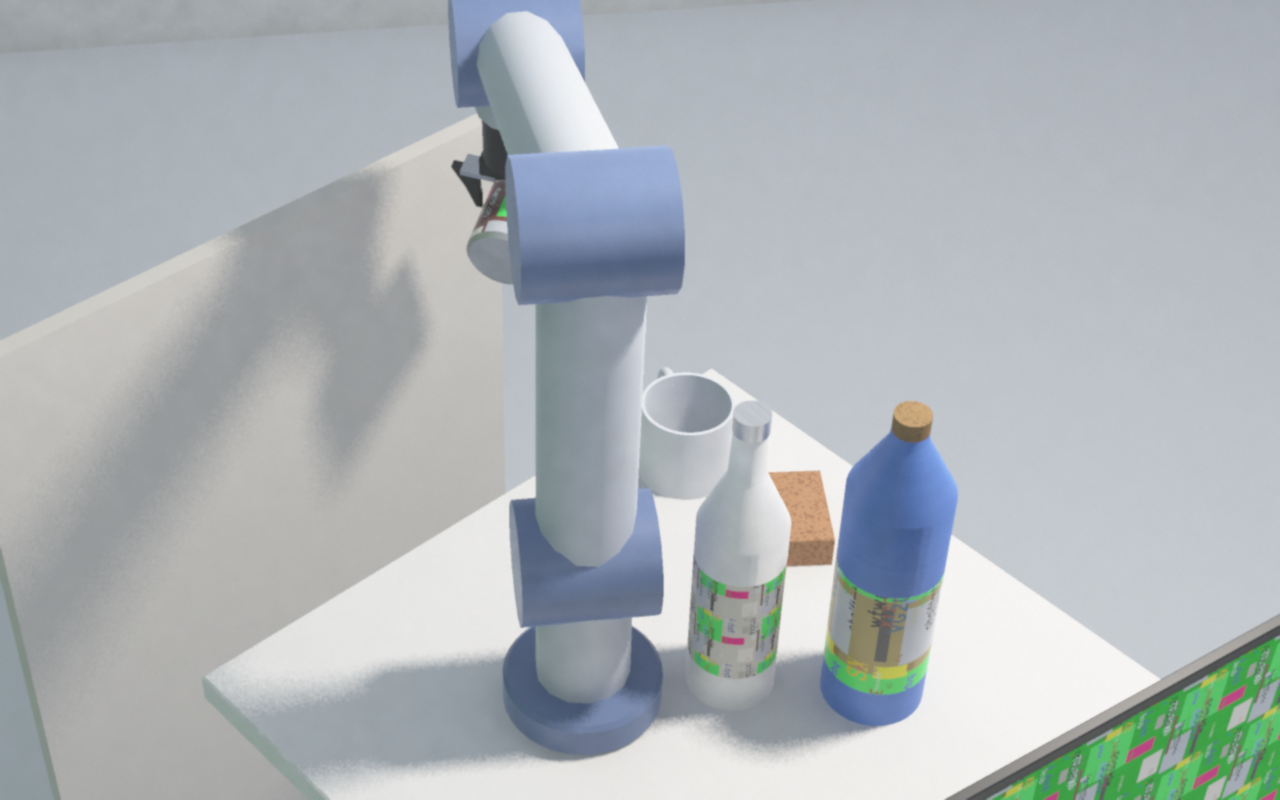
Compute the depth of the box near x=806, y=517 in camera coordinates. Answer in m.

1.92

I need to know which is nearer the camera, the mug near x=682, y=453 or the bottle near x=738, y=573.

bottle

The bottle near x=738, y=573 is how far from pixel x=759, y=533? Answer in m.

0.04

